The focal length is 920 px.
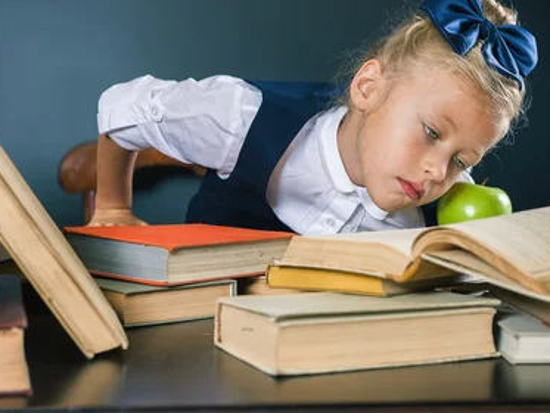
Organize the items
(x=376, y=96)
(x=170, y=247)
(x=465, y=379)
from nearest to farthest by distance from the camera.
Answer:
1. (x=465, y=379)
2. (x=170, y=247)
3. (x=376, y=96)

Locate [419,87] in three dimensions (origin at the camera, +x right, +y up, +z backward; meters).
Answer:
(0.25, 0.21, -1.61)

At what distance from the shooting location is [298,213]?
1.84m

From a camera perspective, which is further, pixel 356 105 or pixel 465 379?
pixel 356 105

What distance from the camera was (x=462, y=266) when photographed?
0.70 m

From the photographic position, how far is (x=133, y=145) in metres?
1.94

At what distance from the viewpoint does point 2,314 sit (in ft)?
2.07

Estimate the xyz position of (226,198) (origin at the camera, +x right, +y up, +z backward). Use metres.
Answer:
(-0.10, 0.02, -1.87)

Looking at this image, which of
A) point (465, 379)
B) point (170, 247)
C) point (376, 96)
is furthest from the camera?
point (376, 96)

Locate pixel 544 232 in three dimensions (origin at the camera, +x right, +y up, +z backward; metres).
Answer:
(0.22, -0.02, -0.76)

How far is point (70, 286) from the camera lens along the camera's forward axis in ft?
2.16

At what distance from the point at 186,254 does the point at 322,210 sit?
3.43 ft

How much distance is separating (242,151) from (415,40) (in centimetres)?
38

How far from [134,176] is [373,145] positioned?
1.05 m

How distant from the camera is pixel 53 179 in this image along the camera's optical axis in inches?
101

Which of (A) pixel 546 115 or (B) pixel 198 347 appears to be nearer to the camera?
(B) pixel 198 347

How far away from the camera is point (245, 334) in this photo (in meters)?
0.69

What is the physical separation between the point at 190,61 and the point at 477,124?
3.93 ft

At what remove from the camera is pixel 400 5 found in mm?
2687

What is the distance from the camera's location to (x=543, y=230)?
763 millimetres

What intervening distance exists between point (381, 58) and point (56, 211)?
1223mm

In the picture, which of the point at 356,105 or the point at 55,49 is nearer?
the point at 356,105

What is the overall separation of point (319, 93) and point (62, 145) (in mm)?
901
